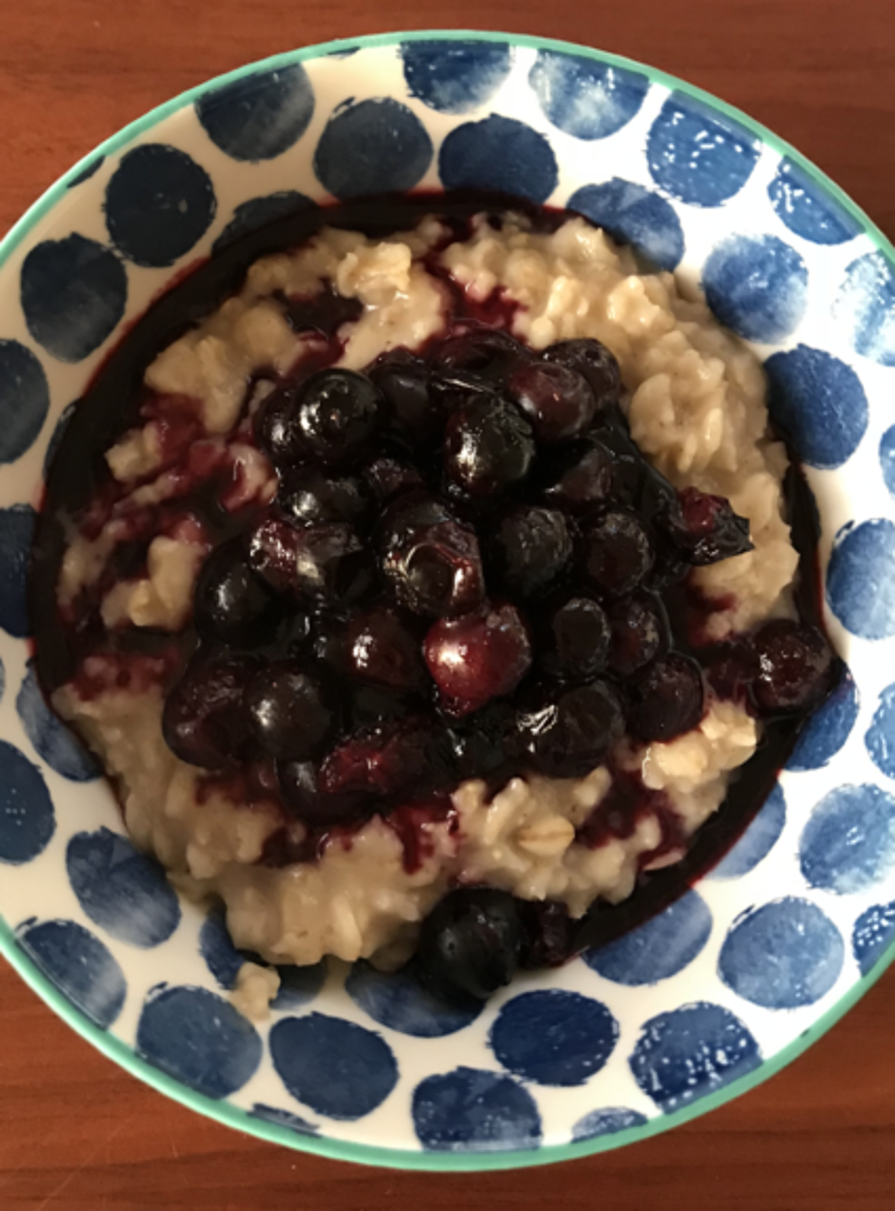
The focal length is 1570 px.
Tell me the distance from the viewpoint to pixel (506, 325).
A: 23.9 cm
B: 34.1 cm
A

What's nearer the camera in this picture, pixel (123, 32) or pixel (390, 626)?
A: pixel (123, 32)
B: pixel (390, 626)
B

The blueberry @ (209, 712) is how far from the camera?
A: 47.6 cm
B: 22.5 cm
B

